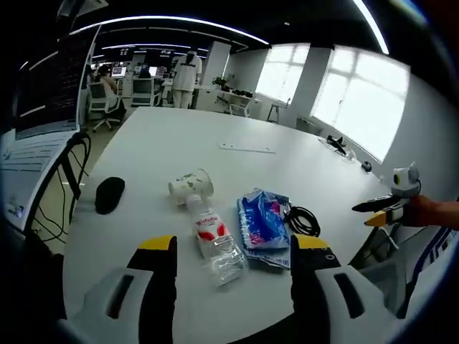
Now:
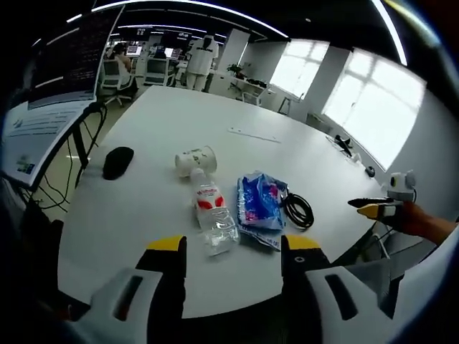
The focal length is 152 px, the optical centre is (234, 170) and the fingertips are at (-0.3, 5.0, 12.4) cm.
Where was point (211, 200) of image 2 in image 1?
[212, 229]
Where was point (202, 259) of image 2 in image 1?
[211, 289]
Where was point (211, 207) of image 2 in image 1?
[214, 237]
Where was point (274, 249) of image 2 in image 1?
[284, 268]
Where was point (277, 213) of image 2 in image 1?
[283, 230]
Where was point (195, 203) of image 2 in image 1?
[196, 234]
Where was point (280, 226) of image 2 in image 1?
[287, 243]
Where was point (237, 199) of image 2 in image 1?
[239, 222]
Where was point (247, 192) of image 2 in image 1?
[249, 213]
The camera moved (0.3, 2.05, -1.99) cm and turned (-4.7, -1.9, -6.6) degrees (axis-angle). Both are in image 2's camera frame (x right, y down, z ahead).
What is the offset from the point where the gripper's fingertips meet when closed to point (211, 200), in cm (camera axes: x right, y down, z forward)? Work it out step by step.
Same point in image 1: (212, 229)
Lens distortion: too large to triangulate
Estimated depth ≈ 25.3 cm
Right of the camera ≈ -4.0 cm
Down from the camera ≈ 5.0 cm
From the fingertips = (right, down, depth) - fingertips = (-4.0, 5.0, 25.3) - (-0.3, 5.0, 12.4) = (-3.7, 0.0, 12.9) cm
Would the fingertips close on that exact spot? no
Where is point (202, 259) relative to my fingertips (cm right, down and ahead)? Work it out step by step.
Same point in image 1: (211, 289)
Lens distortion: too large to triangulate
Estimated depth ≈ 21.9 cm
Right of the camera ≈ -5.4 cm
Down from the camera ≈ 14.8 cm
From the fingertips = (right, down, depth) - fingertips = (-5.4, 14.8, 21.9) - (-0.3, 5.0, 12.4) = (-5.1, 9.8, 9.5) cm
Would the fingertips close on that exact spot? no
